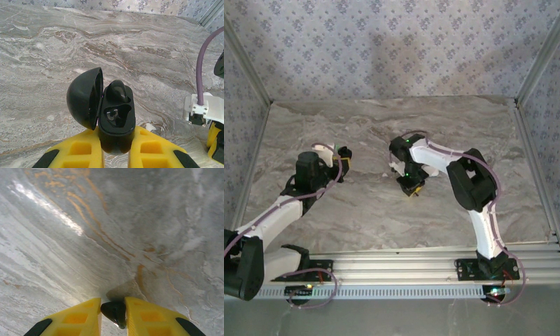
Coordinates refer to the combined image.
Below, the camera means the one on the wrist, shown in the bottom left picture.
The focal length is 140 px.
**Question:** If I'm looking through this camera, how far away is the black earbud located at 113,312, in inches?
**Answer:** 3.3 inches

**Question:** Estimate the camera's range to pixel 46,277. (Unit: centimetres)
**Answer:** 8.8 centimetres

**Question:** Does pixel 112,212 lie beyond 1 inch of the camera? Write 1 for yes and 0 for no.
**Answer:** 1

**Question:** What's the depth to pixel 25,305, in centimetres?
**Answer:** 10.9 centimetres

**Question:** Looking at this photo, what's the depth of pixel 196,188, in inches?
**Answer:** 2.0 inches

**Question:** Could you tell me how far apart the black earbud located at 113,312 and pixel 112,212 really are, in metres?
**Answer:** 0.060 metres

